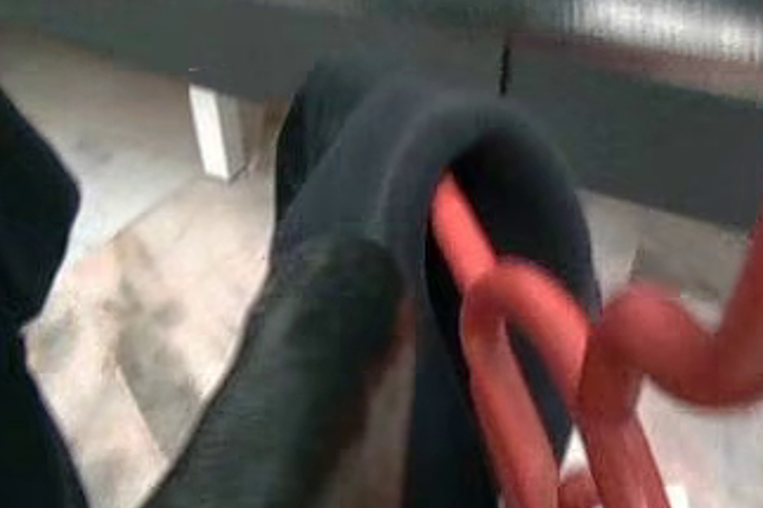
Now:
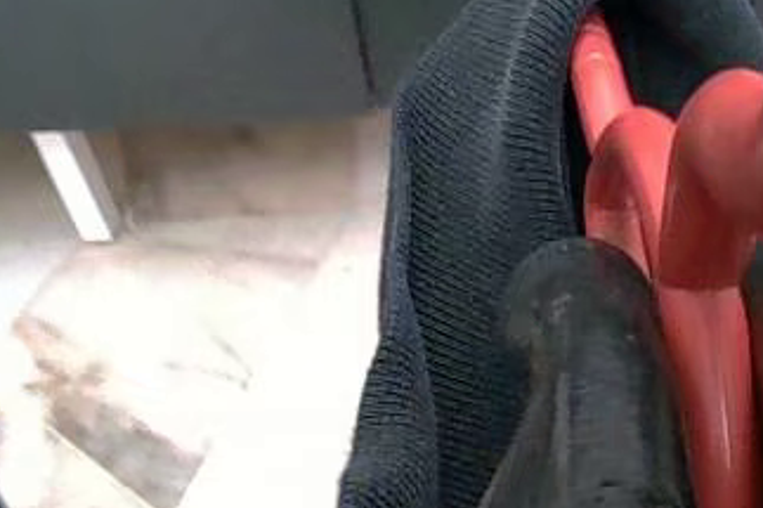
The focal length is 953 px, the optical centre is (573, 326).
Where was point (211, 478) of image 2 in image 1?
hidden
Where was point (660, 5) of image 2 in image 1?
moved
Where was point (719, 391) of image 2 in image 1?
moved
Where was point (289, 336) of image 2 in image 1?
hidden
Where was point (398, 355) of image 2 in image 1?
on the gripper
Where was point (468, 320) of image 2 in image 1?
moved
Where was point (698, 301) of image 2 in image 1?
moved
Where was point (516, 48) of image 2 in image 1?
moved
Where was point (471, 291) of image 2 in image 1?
moved
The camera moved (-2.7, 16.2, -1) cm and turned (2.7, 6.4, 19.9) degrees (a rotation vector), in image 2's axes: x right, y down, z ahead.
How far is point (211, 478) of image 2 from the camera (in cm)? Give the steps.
Match in image 1: hidden, so can't triangulate
Depth by eye ≈ 94.4 cm
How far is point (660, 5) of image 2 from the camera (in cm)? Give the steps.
Match in image 1: it moved, so can't triangulate
Depth by eye ≈ 13.7 cm
